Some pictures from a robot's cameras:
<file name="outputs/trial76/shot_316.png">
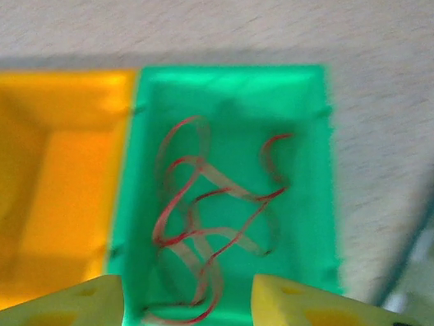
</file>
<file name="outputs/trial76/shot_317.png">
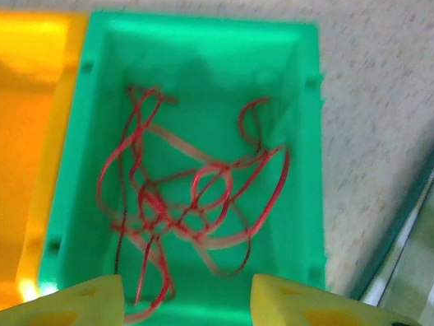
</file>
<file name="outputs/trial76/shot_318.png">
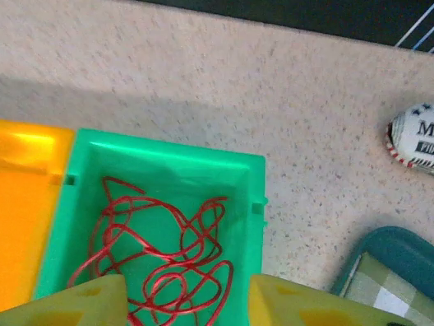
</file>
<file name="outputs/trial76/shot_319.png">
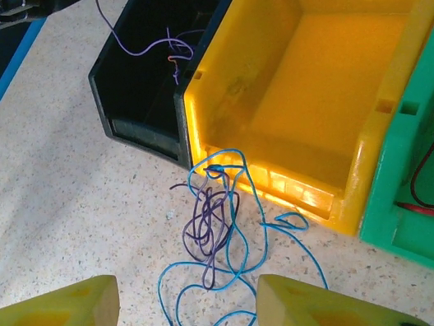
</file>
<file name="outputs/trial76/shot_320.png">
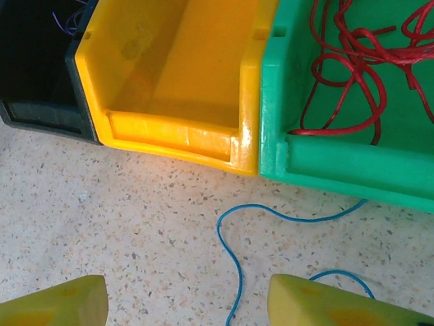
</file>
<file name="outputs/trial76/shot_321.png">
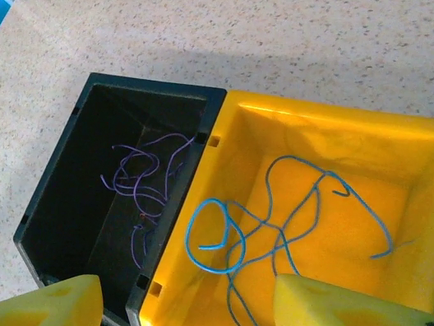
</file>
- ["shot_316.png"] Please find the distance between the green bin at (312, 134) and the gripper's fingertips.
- The gap is 0.128 metres.
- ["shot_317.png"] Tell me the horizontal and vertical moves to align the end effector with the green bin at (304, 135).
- It needs 0.056 metres to the right and 0.021 metres up.
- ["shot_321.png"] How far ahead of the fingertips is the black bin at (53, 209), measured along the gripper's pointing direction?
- Approx. 0.139 metres.
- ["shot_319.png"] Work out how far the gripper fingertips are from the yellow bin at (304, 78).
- It measures 0.220 metres.
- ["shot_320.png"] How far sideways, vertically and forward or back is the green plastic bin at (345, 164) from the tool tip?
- Travel 0.078 metres to the right, 0.006 metres up and 0.073 metres forward.
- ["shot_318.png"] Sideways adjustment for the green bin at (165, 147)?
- Close to 0.012 metres to the left.
